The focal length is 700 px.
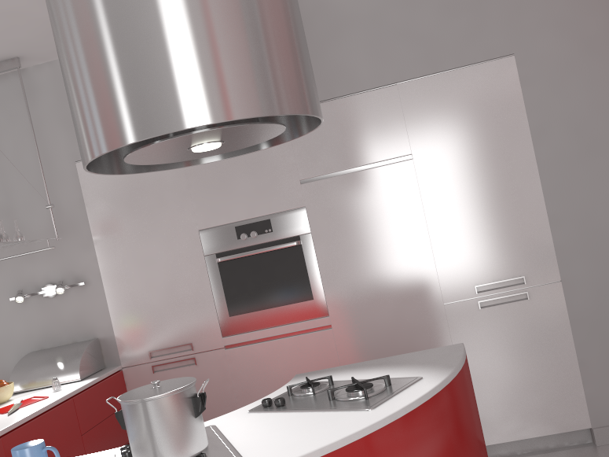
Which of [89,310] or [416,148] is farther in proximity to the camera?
[89,310]

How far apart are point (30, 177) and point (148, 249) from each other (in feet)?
2.59

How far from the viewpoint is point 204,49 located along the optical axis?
1.57 m

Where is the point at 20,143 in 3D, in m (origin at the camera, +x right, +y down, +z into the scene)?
(-1.59, -0.47, 3.91)

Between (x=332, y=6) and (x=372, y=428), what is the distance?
257cm

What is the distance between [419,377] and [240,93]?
0.99 metres

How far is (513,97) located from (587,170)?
0.52 m

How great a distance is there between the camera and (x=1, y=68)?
12.1 ft

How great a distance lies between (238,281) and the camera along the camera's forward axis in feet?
12.3

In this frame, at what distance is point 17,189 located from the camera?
12.8 feet

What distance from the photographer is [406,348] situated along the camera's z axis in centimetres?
364

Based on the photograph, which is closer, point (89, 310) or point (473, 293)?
point (473, 293)

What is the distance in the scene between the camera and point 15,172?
391 centimetres

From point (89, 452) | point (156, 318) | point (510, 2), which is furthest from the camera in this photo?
point (156, 318)

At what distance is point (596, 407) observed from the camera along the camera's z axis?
3.52m

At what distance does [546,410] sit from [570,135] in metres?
1.41

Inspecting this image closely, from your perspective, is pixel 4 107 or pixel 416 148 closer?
pixel 416 148

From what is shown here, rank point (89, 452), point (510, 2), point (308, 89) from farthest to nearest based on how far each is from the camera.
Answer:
point (510, 2)
point (89, 452)
point (308, 89)

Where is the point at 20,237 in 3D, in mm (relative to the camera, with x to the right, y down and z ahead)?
(-1469, 45, 3599)

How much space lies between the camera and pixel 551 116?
3.53 meters

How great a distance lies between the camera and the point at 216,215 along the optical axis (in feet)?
12.4

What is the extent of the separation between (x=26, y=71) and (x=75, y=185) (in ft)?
2.23

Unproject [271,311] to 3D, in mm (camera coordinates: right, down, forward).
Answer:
(-178, 445, 3737)
